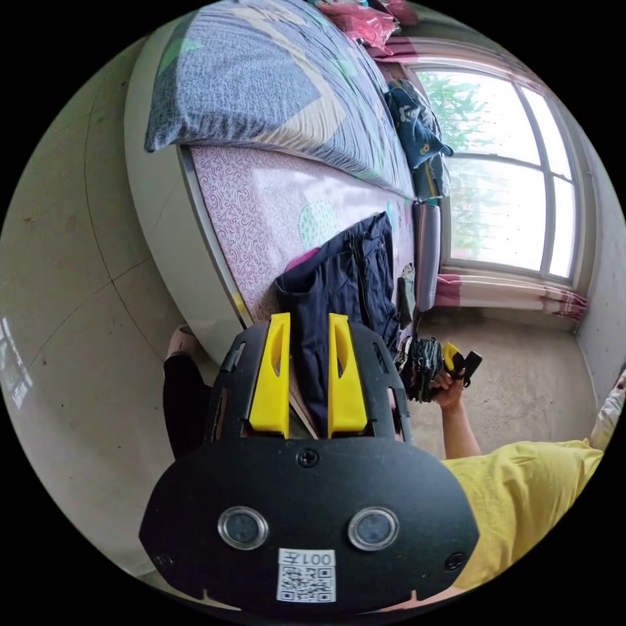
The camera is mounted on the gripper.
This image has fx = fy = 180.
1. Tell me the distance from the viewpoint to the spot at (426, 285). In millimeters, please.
In camera coordinates, the spot at (426, 285) has a depth of 1491 mm.
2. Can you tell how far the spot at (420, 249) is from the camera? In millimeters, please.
The spot at (420, 249) sits 1373 mm from the camera.
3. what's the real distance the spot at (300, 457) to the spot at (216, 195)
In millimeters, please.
The distance separating the spot at (300, 457) and the spot at (216, 195) is roughly 210 mm.
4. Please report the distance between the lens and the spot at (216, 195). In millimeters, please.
Seen from the camera, the spot at (216, 195) lies at a depth of 141 mm.
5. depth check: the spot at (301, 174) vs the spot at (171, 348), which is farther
Looking at the spot at (301, 174) and the spot at (171, 348), the one further back is the spot at (171, 348).
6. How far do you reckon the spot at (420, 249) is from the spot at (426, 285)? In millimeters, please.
The straight-line distance between the spot at (420, 249) and the spot at (426, 285) is 338 mm.
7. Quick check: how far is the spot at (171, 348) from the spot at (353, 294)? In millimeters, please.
From the spot at (171, 348) to the spot at (353, 294) it is 807 mm.
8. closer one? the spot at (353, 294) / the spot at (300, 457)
Of the two, the spot at (353, 294) and the spot at (300, 457), the one nearest the camera is the spot at (300, 457).
